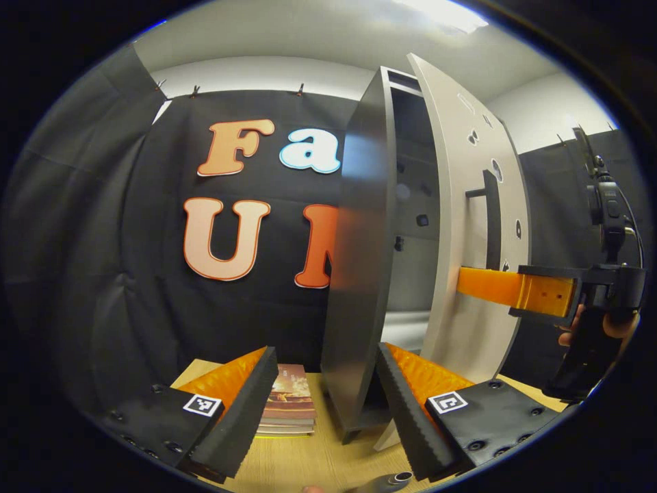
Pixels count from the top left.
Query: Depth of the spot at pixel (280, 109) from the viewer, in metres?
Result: It's about 0.749 metres away.
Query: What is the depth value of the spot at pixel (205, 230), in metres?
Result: The camera is 0.644 metres from the spot at pixel (205, 230).
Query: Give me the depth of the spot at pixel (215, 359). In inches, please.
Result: That's 24.6 inches.
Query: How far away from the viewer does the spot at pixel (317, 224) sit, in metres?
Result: Around 0.700 metres.
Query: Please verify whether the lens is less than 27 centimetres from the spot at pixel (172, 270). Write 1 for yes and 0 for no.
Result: 0
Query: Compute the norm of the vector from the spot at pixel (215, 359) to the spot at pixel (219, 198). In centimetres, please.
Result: Around 65.6 centimetres.
